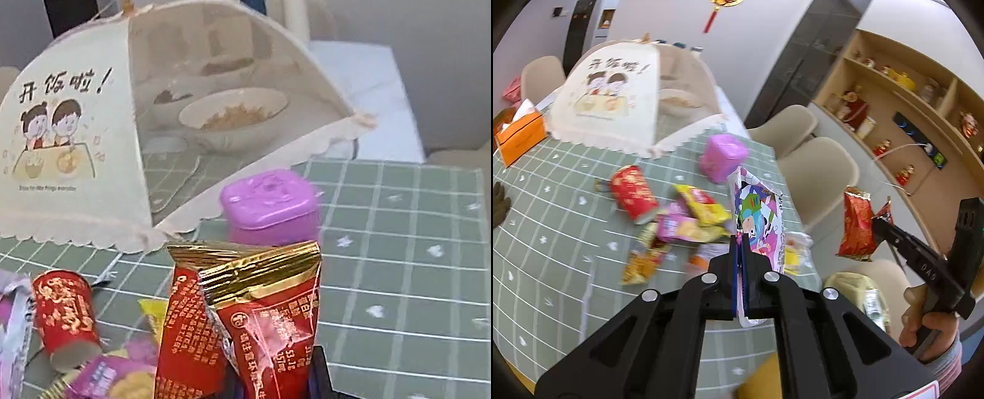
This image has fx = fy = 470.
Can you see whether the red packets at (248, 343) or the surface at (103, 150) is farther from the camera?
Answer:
The surface at (103, 150)
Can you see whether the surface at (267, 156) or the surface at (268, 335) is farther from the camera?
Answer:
The surface at (267, 156)
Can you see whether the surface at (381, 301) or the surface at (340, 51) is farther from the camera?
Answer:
The surface at (340, 51)
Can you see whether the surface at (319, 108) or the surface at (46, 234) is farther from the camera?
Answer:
The surface at (319, 108)
